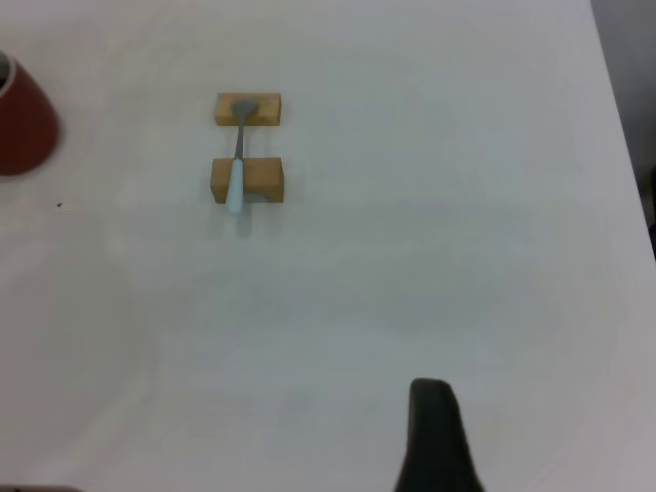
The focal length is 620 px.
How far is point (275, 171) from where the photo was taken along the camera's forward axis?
0.550 metres

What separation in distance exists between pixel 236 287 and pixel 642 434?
33.2 cm

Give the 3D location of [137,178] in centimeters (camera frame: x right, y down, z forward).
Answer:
(-17.2, -6.8, 58.5)

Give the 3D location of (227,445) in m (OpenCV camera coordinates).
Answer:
(-0.071, 0.145, 0.466)

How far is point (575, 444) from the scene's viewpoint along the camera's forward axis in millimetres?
460

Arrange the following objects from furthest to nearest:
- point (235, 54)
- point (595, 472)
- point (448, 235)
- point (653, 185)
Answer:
1. point (653, 185)
2. point (235, 54)
3. point (448, 235)
4. point (595, 472)

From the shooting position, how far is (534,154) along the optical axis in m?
0.586

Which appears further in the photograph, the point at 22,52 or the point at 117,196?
the point at 22,52

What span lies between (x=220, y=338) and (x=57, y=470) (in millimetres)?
150

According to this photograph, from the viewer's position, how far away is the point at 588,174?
0.574m

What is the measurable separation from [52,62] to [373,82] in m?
0.336

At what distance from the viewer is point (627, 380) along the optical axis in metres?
0.481

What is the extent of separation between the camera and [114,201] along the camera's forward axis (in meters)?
0.574

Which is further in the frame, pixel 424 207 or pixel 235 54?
pixel 235 54

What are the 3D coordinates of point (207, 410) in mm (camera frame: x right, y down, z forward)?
(-88, 122, 479)

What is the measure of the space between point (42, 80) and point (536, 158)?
0.499 m

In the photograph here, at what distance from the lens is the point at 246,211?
1.853 feet

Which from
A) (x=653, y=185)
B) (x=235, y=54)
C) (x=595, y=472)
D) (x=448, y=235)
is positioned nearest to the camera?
(x=595, y=472)

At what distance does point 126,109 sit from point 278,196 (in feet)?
0.629

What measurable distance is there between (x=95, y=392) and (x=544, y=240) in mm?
391

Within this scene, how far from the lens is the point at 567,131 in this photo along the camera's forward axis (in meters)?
0.598

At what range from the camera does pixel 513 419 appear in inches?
18.47

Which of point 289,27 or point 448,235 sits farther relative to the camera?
point 289,27
